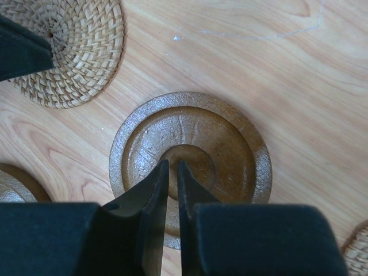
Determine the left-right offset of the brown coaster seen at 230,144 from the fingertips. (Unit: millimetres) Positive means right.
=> 37
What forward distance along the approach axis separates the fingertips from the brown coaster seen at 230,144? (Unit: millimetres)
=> 7
